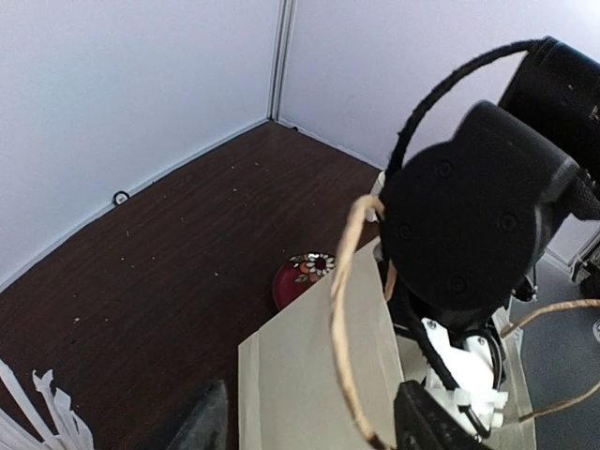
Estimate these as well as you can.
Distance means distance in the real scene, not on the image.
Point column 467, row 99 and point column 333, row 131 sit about 40.5 cm from each other.
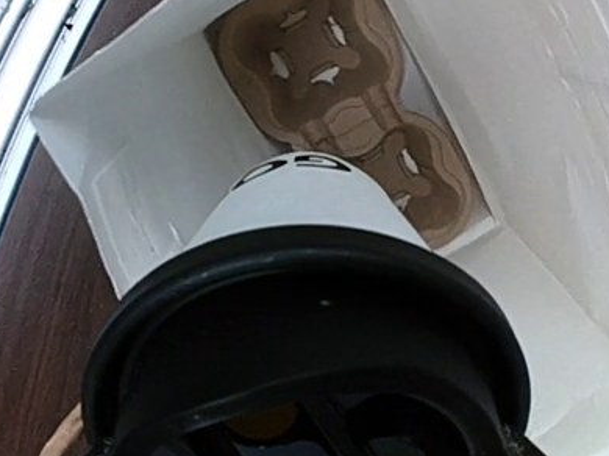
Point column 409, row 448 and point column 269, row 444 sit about 2.3 cm from each other.
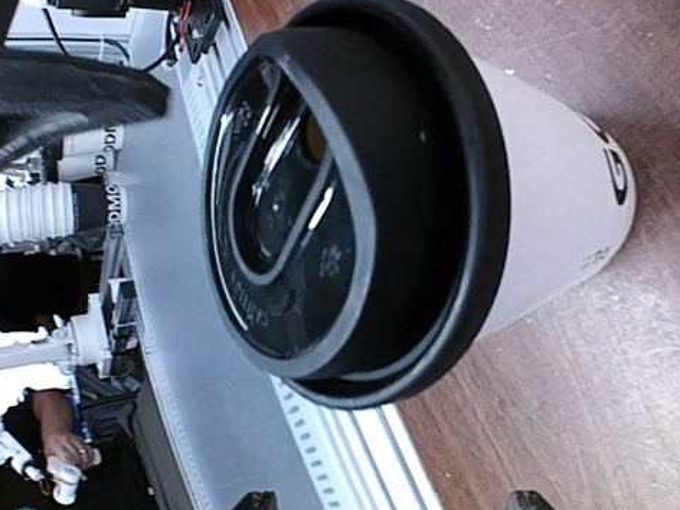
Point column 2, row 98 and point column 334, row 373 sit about 7.7 cm from each other.
